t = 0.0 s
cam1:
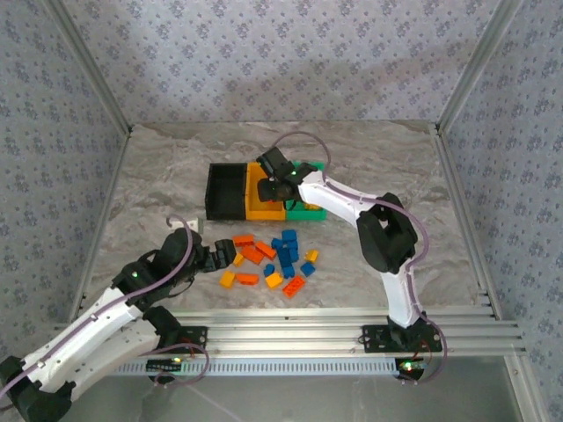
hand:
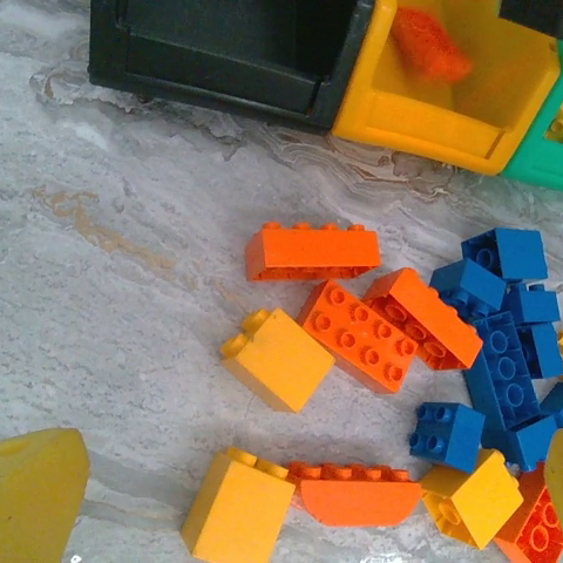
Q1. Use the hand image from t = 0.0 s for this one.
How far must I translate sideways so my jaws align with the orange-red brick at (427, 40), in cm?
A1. 8 cm right

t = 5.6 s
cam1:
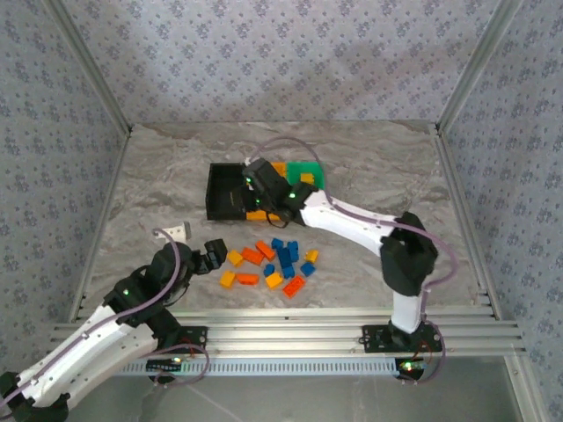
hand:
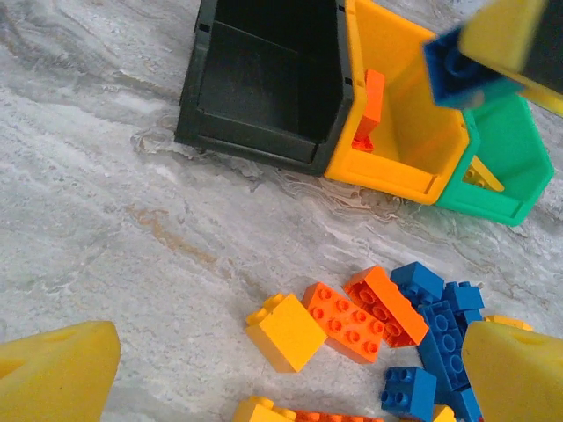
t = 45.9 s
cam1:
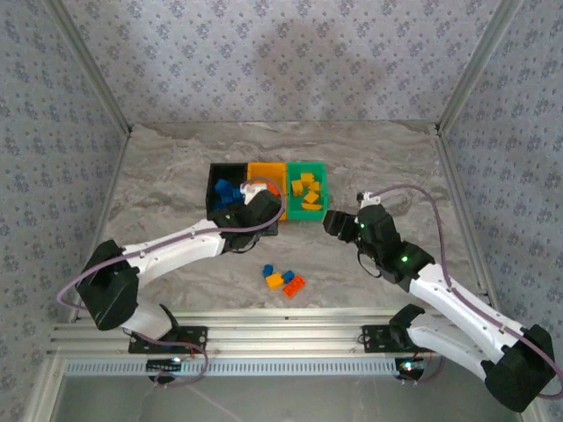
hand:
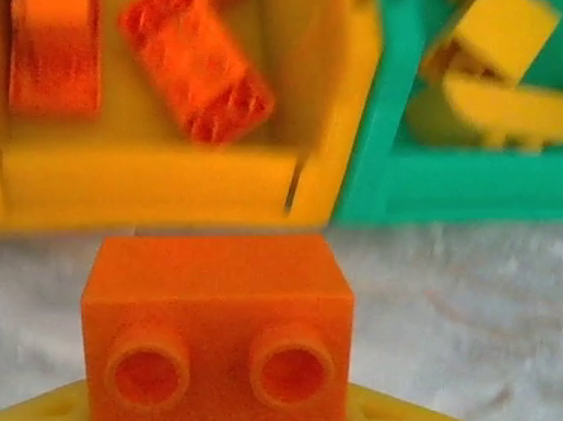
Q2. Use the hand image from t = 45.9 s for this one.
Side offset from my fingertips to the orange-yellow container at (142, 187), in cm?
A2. 2 cm left

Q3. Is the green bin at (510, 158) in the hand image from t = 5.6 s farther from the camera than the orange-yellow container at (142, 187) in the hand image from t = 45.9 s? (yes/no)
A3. yes

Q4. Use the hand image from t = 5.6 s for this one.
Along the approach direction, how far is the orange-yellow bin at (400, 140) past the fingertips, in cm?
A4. 31 cm

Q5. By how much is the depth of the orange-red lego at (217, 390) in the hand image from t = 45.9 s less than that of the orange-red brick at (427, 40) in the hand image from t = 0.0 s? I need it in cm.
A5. 24 cm

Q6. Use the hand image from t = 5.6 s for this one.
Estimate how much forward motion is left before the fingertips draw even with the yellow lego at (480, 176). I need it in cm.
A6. 28 cm

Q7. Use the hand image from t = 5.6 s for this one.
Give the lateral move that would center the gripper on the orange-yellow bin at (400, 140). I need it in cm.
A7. 12 cm right

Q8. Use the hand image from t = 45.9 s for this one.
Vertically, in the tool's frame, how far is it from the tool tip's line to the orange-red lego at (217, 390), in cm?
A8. 2 cm up

